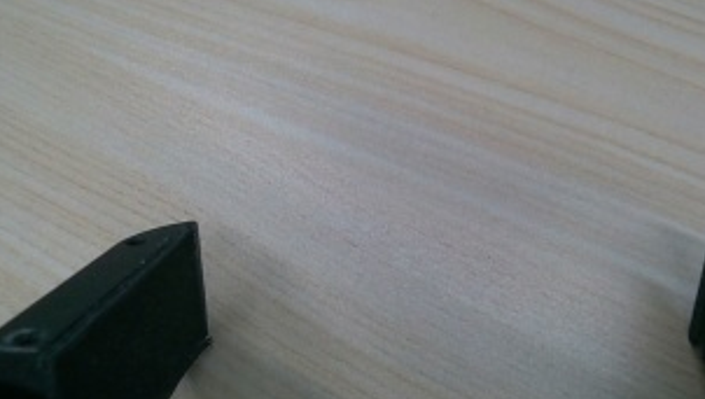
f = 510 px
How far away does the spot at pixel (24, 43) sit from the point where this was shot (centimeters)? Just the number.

13.8

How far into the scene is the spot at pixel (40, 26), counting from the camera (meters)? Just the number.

0.140

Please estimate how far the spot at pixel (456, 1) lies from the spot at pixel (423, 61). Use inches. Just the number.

0.9

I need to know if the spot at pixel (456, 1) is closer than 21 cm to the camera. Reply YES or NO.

YES

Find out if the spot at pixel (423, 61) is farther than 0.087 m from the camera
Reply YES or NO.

YES

